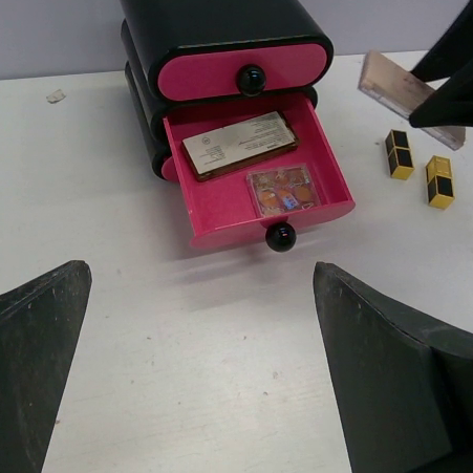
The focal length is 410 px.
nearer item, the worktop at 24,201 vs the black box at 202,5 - The black box.
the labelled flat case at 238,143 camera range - 45.3 cm.
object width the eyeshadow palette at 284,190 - 6.8 cm.
